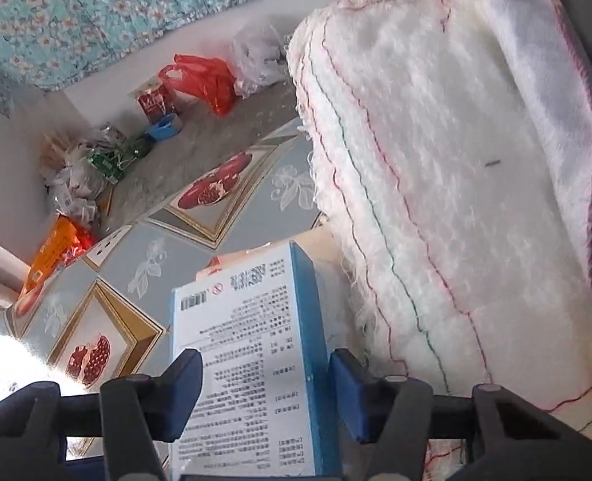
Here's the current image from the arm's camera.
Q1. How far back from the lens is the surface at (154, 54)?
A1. 1.527 m

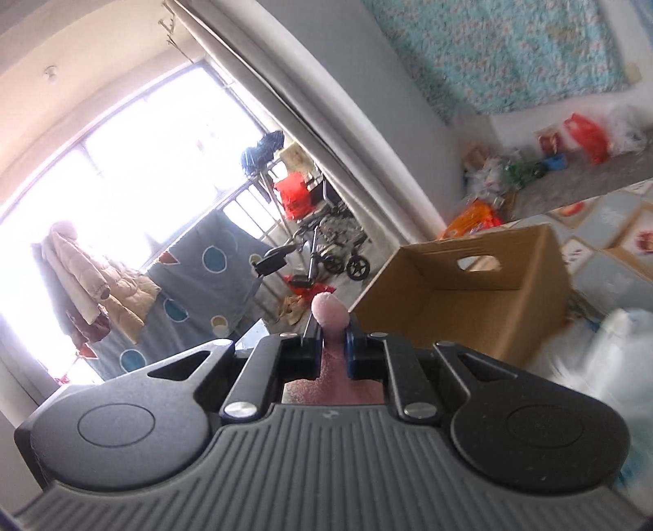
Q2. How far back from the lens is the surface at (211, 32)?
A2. 1.410 m

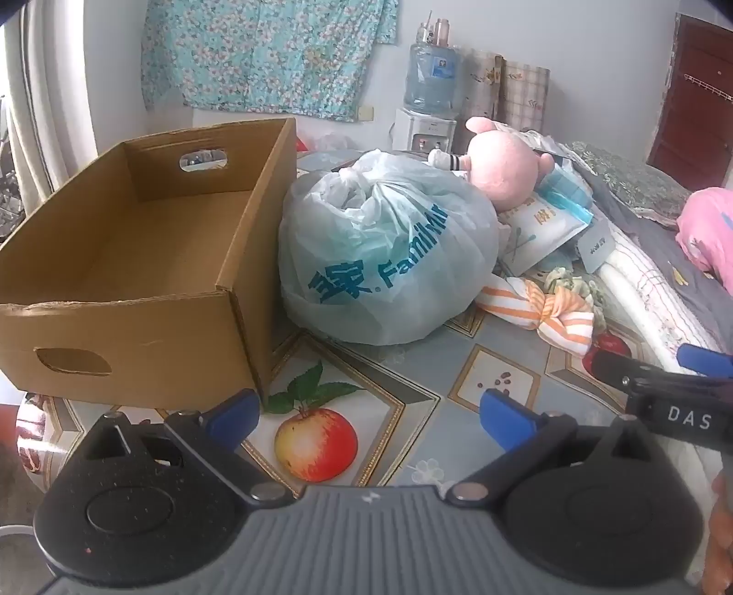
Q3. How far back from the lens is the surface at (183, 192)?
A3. 0.470 m

